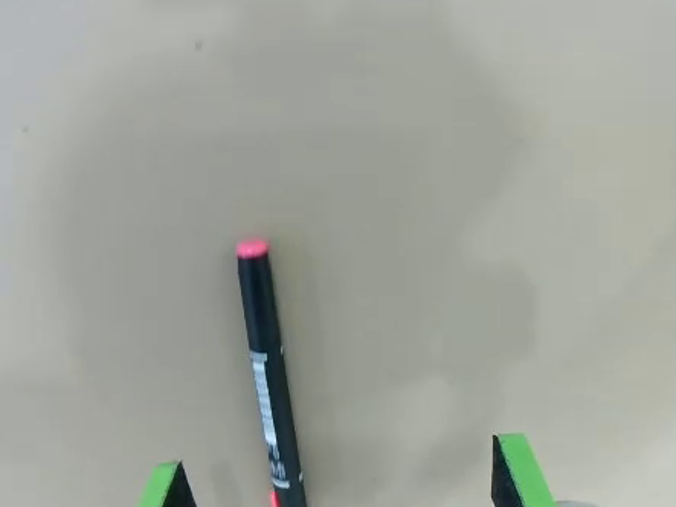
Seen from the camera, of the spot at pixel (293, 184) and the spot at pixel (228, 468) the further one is the spot at pixel (228, 468).
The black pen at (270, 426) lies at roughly 0.173 m from the camera.
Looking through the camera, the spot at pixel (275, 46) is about 0.145 m away.
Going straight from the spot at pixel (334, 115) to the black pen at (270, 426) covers 0.099 m.
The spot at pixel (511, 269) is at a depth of 0.175 m.
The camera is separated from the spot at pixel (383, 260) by 0.169 m.
